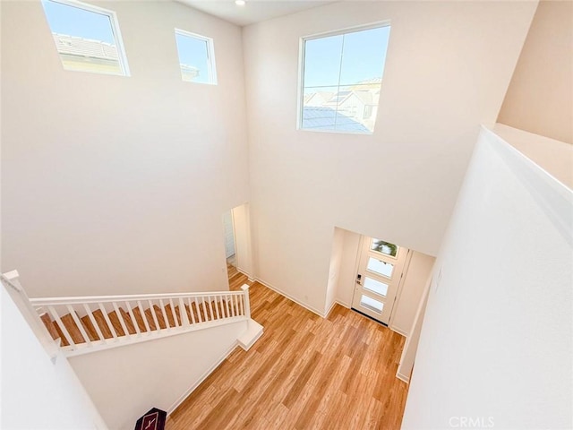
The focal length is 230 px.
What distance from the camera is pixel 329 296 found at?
4855 mm

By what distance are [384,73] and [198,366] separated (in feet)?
16.0

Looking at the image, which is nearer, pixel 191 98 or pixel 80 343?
pixel 80 343

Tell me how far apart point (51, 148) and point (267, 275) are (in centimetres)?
443

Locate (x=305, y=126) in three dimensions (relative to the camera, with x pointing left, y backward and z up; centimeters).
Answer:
(-33, -387, 151)

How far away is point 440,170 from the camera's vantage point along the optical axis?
9.30ft

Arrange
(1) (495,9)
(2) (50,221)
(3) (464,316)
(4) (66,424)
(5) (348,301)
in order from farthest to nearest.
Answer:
(5) (348,301) > (2) (50,221) > (1) (495,9) > (4) (66,424) > (3) (464,316)

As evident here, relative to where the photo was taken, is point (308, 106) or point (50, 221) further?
point (308, 106)

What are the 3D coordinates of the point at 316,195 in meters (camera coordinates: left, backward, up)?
(-0.54, -4.07, 0.35)

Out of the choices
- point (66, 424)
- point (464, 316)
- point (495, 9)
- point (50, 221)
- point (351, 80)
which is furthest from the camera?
point (351, 80)

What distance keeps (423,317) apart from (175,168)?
4.28 m

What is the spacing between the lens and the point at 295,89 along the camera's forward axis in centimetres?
366

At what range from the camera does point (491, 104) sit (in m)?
2.38

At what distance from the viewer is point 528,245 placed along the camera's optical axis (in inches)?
23.1

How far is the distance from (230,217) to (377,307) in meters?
4.30

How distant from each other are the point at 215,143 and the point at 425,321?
13.2 ft

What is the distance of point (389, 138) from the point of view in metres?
3.09

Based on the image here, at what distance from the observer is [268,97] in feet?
13.2

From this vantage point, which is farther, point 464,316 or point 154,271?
point 154,271

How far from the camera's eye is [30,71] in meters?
2.19

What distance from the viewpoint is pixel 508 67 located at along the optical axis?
223 cm

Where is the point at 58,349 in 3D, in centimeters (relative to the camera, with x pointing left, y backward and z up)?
(183, -182, -108)

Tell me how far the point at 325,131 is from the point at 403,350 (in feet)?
13.4
